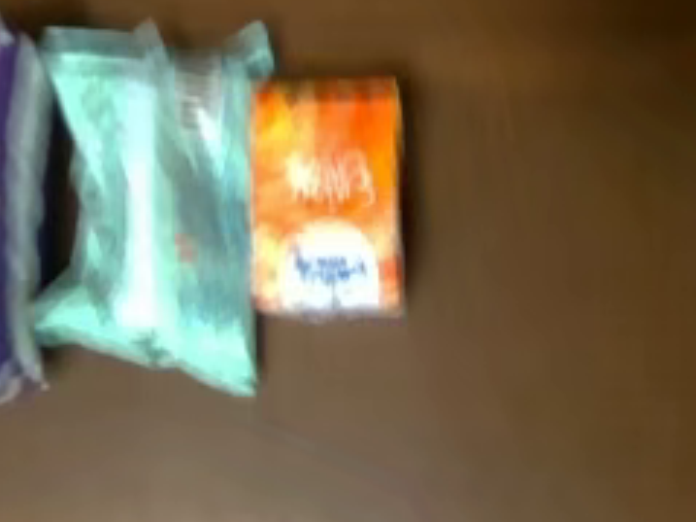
The small orange box @ (327,123) won't move. To reach it, does the teal packet go up or down in the image?
Up

Can you confirm whether the small orange box @ (327,123) is narrower than 0.09 m? (Y/N)
Y

With the teal packet as reference, answer right or left: where is the small orange box @ (327,123) in the image?
Right

